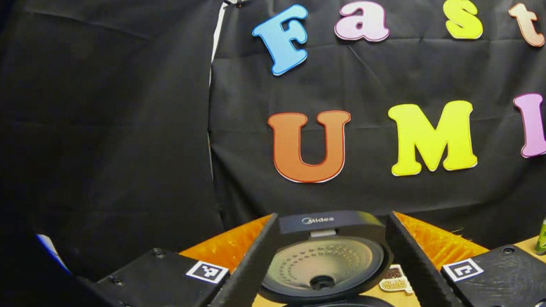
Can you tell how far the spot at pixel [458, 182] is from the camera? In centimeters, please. I'd estimate 58.1 cm.
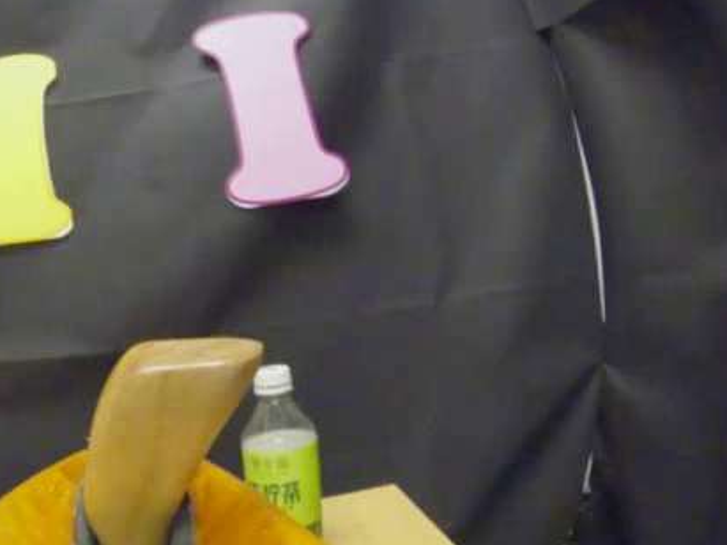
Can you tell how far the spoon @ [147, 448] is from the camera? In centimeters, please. I'd estimate 9.5 cm.
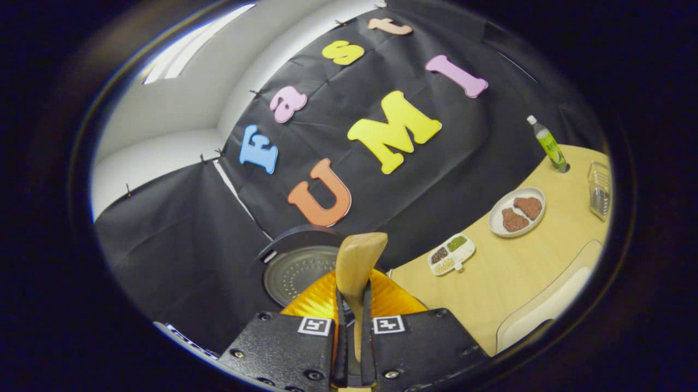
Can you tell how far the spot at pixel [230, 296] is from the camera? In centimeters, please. I'd estimate 66.1 cm.
